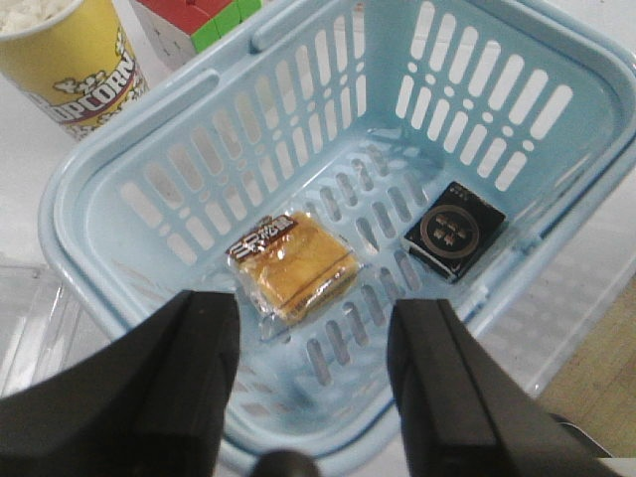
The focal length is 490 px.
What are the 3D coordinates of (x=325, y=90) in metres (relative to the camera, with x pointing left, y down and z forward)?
(-0.005, -0.103, 0.399)

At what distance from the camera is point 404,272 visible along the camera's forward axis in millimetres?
424

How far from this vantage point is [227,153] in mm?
359

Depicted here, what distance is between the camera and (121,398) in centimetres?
7.4

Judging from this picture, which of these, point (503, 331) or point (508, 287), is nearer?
point (508, 287)

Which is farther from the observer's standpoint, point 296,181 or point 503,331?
point 296,181

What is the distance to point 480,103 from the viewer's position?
1.250ft

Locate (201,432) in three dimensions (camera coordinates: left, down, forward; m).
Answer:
(0.018, 0.033, 0.075)

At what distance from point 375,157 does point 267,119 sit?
0.467 ft

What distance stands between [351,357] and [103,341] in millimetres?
210

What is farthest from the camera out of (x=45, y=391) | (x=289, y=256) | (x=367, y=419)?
(x=289, y=256)

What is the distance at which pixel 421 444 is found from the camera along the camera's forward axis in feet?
0.266

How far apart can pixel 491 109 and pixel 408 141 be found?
0.364 ft

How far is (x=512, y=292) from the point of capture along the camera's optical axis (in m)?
0.233

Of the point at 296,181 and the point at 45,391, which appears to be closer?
the point at 45,391

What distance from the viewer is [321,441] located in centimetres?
21.2

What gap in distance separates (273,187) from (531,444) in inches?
14.94

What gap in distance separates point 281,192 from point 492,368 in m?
0.374

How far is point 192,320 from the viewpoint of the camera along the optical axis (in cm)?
10.4

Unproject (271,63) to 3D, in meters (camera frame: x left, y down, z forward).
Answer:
(0.032, -0.104, 0.332)

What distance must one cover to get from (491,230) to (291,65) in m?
0.212

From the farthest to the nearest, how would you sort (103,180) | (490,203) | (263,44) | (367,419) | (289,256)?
1. (490,203)
2. (289,256)
3. (263,44)
4. (103,180)
5. (367,419)

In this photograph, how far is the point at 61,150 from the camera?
50.1 cm
